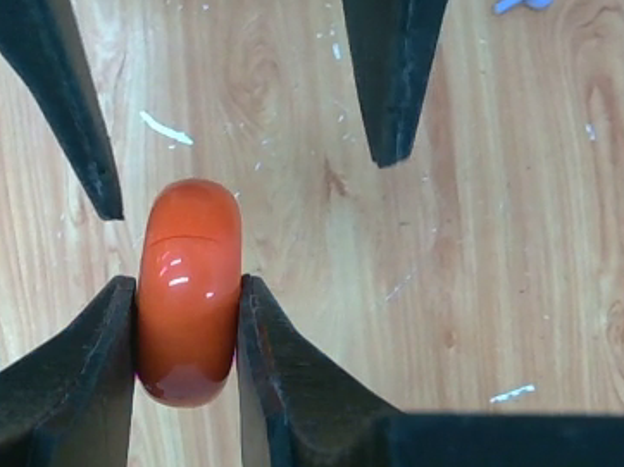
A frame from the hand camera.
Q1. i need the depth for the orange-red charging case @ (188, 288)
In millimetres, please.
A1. ~123 mm

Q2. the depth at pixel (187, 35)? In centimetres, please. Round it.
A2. ~37 cm

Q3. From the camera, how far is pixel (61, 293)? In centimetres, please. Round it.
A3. ~37 cm

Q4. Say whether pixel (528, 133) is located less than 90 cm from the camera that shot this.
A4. Yes

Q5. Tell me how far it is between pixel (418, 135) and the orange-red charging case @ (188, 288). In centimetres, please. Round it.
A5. ~29 cm

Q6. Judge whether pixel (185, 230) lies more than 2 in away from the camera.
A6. Yes

